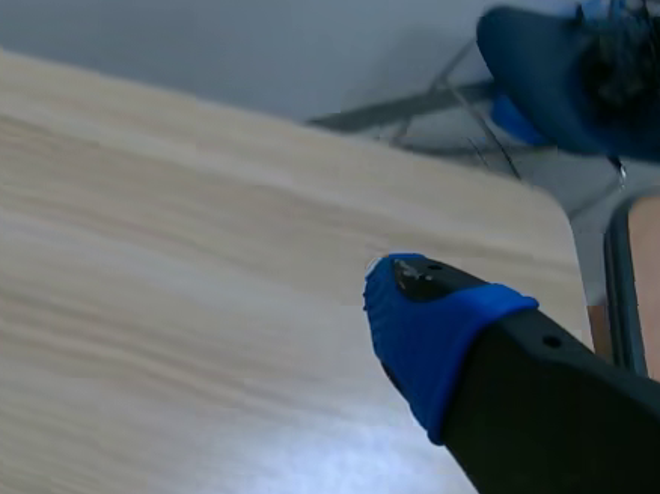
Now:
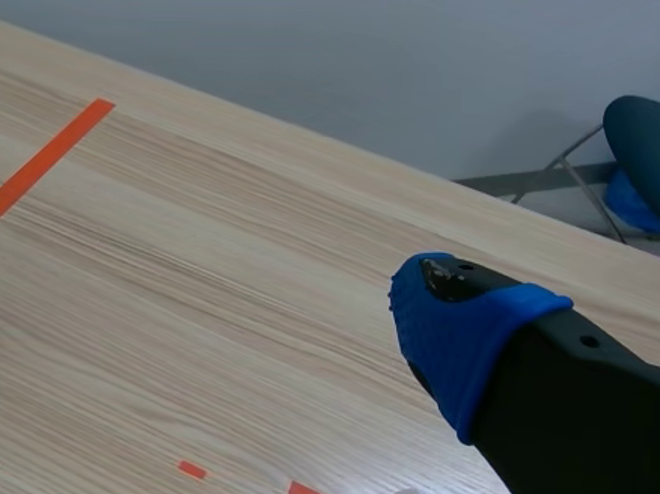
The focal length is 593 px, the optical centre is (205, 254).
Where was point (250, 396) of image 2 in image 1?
[9, 427]
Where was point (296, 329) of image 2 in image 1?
[75, 328]
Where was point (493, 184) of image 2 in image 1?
[377, 112]
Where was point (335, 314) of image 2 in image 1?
[126, 302]
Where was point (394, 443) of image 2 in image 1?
[192, 458]
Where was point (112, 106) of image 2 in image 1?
out of view
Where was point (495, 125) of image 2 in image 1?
[375, 52]
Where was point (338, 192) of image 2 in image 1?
[139, 148]
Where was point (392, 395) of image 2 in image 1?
[193, 396]
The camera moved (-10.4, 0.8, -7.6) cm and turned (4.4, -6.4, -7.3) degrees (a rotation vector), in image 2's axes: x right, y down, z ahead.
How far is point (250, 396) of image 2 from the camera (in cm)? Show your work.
In image 1: (9, 427)
Lens distortion: small
With the camera's turn undone = (9, 427) rotated by (-4.4, 6.4, 7.3) degrees = (53, 449)
Parallax in x = 53 - 250 = -197 px
Pixels from centre = 53 - 205 = -152 px
Depth = (focal length * move right - pixels from centre * move ahead) / parallax = (593 * (-10.4) - (-152) * (-7.6)) / (-197) = (-6167.2 - 1155.2) / (-197) = -7322.4 / (-197) = 37.2 cm
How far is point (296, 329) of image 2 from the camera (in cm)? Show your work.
In image 1: (75, 328)
Lens distortion: small
With the camera's turn undone = (75, 328) rotated by (-4.4, 6.4, 7.3) degrees = (131, 360)
Parallax in x = 131 - 296 = -165 px
Pixels from centre = 131 - 205 = -74 px
Depth = (focal length * move right - pixels from centre * move ahead) / parallax = (593 * (-10.4) - (-74) * (-7.6)) / (-165) = (-6167.2 - 562.4) / (-165) = -6729.6 / (-165) = 40.8 cm
